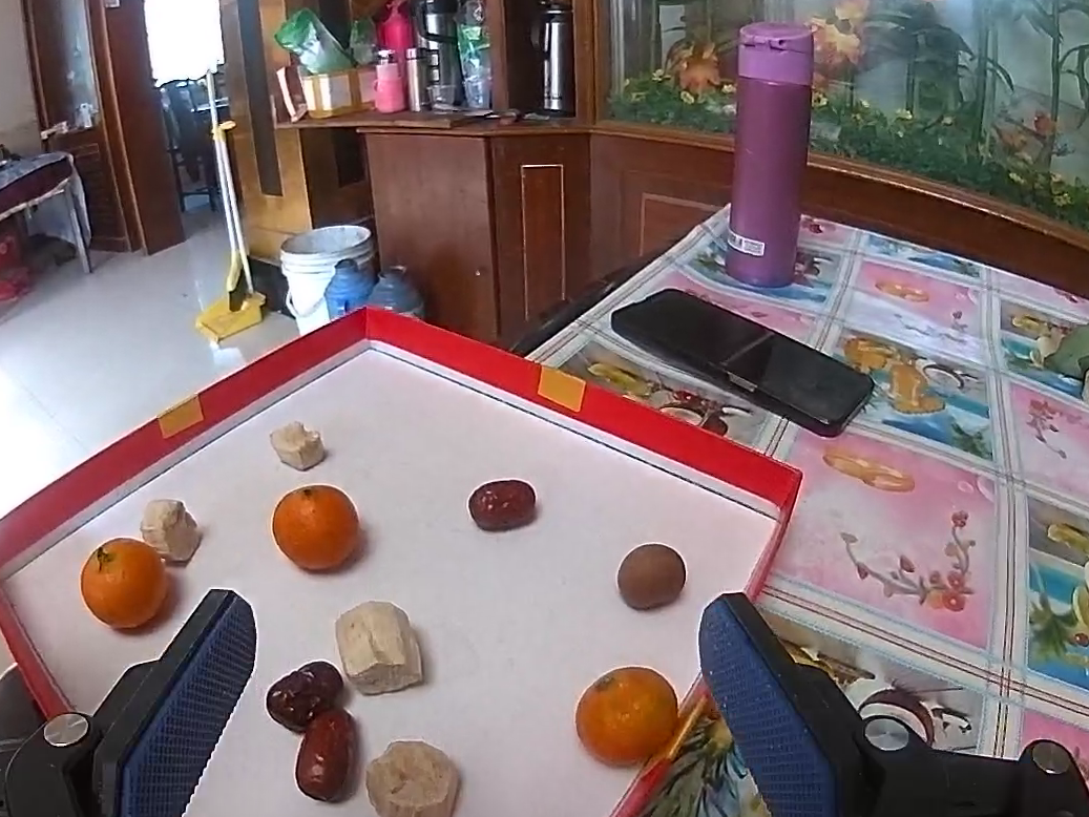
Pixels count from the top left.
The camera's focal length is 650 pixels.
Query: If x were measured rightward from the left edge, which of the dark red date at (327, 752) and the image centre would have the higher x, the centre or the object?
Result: the centre
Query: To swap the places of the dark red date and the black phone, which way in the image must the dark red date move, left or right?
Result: right
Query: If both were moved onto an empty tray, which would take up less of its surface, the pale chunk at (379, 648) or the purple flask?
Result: the pale chunk
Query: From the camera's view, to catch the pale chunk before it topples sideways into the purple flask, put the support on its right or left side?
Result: right
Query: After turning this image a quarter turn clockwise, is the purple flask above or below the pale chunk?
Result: below
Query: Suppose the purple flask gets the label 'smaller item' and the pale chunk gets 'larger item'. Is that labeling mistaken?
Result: yes
